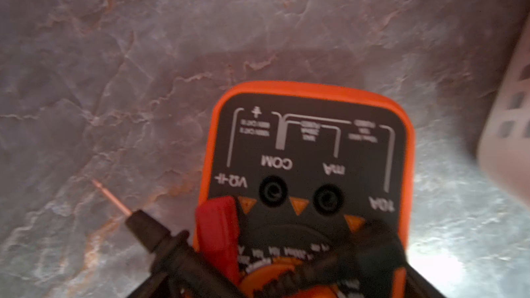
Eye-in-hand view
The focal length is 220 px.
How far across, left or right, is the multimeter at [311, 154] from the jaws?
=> right by 0.4 inches
